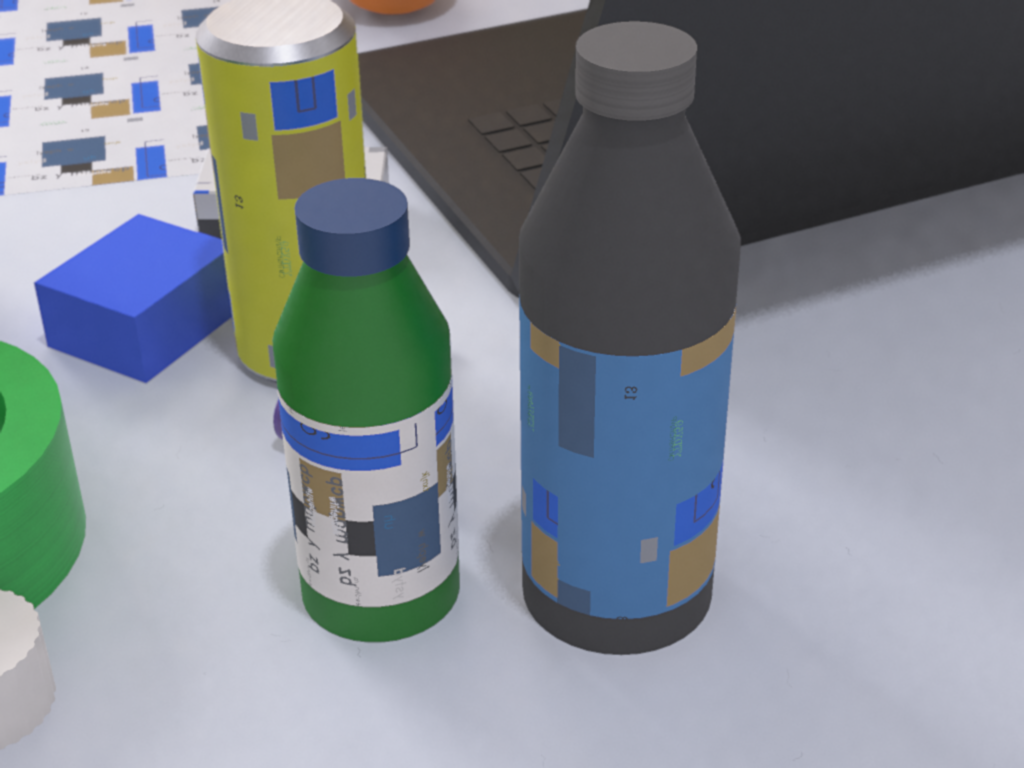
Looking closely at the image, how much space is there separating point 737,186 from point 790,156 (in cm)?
2.3

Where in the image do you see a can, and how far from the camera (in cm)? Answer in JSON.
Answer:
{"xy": [275, 143], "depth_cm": 54.0}

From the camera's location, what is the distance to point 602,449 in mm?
444

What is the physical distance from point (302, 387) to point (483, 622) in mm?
103

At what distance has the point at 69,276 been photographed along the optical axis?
2.002 feet

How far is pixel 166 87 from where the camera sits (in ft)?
2.654

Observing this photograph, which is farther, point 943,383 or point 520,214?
point 520,214

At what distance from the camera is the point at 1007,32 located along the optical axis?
0.619 m

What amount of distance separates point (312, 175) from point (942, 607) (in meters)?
0.247

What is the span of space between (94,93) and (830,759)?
51.9cm

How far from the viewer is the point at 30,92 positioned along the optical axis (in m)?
0.806

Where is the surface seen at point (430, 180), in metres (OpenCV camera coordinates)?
(-0.035, -0.088, 0.706)

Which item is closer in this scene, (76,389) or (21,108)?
(76,389)

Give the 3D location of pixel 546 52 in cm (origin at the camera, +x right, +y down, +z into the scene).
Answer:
(1.7, -16.4, 81.0)

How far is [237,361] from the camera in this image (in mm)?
616

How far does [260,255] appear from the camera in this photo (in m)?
0.567

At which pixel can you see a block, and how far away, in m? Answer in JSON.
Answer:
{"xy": [136, 297], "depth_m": 0.598}

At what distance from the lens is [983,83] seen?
2.117ft

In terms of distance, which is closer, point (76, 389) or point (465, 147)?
point (76, 389)
